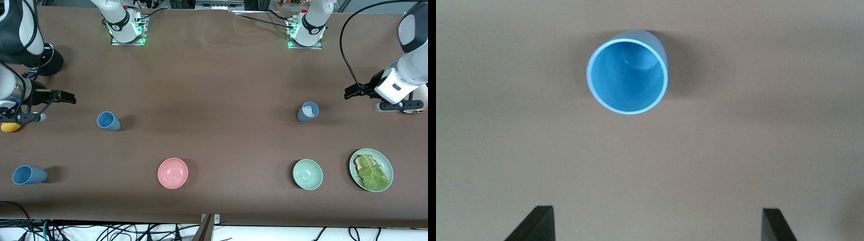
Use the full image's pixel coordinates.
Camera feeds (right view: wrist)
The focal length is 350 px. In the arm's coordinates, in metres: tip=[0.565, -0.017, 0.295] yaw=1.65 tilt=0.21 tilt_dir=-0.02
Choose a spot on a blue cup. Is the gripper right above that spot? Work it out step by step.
Blue cup: pixel (627, 73)
Going straight down, the gripper lands at: (678, 59)
Offset right in the picture ~ -0.063 m
Offset up in the picture ~ -0.014 m
Picture right, in the arm's axes = (cos(yaw), sin(yaw)) = (cos(1.65), sin(1.65)) = (-0.079, 0.997)
Picture up, in the arm's axes = (-sin(yaw), cos(yaw)) = (-0.997, -0.079)
Move = offset right * picture right + offset up * picture up = -0.063 * (-0.079, 0.997) + (-0.014) * (-0.997, -0.079) = (0.019, -0.062) m
Target = tip + move = (0.565, -0.017) + (0.019, -0.062) = (0.584, -0.079) m
Length of the move = sqrt(0.019**2 + (-0.062)**2) = 0.065 m
Lined up (within 0.02 m)? 0.065 >= 0.02, so no
